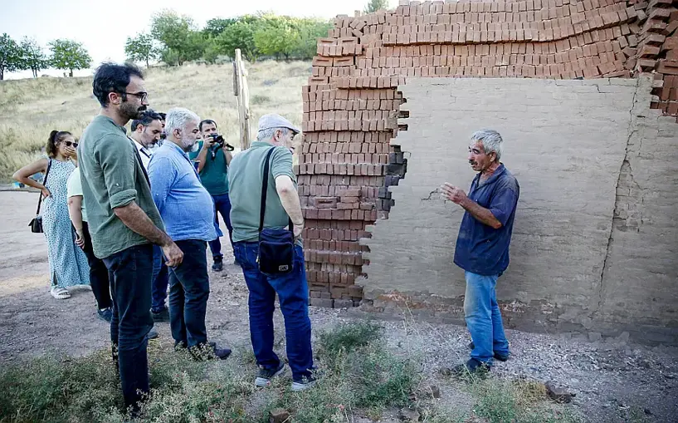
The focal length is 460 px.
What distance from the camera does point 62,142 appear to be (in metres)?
5.07

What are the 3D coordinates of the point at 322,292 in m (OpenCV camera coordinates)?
(-0.18, 0.89, 5.00)

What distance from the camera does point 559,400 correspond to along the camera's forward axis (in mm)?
3250

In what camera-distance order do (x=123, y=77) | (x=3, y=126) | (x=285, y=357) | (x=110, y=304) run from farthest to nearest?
1. (x=3, y=126)
2. (x=110, y=304)
3. (x=285, y=357)
4. (x=123, y=77)

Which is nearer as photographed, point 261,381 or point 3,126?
point 261,381

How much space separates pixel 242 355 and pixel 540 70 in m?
3.72

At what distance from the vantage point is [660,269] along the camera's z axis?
13.4 feet

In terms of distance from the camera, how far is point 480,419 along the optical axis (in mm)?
3002

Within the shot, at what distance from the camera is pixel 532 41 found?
171 inches

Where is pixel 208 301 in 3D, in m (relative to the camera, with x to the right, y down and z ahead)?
(-1.52, 1.05, 5.34)

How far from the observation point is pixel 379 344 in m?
3.85

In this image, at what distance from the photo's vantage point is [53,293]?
5512 millimetres

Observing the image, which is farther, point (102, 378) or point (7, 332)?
point (7, 332)

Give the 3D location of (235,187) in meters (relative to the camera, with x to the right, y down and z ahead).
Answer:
(-0.73, -0.17, 3.22)

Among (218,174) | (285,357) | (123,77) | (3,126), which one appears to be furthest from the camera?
(3,126)

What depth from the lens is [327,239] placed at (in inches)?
190

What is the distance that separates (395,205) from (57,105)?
1316 inches

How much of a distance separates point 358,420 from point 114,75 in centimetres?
266

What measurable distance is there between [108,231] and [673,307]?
465 cm

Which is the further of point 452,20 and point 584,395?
point 452,20

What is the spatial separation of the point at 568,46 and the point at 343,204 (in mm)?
2602

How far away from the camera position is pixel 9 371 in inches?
125

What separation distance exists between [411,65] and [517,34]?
3.35 ft
